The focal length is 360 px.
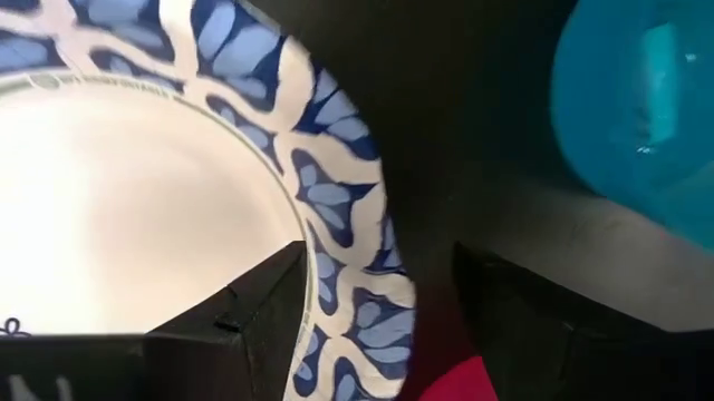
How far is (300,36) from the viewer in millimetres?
115

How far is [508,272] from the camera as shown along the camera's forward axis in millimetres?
83

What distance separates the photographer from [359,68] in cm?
12.1

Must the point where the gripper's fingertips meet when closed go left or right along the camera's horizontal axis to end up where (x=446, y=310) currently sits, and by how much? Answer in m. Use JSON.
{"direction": "right", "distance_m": 0.027}

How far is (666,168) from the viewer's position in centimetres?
15.1

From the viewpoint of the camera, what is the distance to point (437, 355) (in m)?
0.150

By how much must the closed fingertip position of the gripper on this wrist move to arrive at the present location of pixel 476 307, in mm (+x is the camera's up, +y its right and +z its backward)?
(-8, 20, 17)

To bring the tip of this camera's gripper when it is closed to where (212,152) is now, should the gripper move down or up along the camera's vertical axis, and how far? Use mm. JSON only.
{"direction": "up", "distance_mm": 34}

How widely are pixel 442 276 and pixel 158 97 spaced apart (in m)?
0.115

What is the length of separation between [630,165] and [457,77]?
0.273 feet

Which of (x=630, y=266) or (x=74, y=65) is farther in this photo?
(x=630, y=266)

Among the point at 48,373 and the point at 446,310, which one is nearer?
the point at 48,373

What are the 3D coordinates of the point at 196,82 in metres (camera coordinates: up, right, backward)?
(0.033, -0.043, -0.099)

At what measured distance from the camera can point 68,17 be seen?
0.090 m

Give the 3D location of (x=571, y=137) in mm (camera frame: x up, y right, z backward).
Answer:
(25, 83, -137)

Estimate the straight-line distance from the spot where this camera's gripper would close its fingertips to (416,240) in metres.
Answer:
0.032

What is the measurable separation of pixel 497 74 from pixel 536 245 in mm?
70

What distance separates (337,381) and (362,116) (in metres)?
0.090

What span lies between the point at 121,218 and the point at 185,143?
0.032 m

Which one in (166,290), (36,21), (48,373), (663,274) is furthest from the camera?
(663,274)

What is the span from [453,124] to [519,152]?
2.9cm

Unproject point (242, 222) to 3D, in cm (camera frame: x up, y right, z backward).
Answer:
(-0.6, -3.7, -11.9)

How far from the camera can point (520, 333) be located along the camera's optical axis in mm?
74

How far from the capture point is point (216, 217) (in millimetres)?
118

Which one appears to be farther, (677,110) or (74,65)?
(677,110)

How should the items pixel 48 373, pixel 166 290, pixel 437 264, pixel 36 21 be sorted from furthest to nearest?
pixel 437 264 → pixel 166 290 → pixel 36 21 → pixel 48 373

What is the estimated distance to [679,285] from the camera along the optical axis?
0.561ft
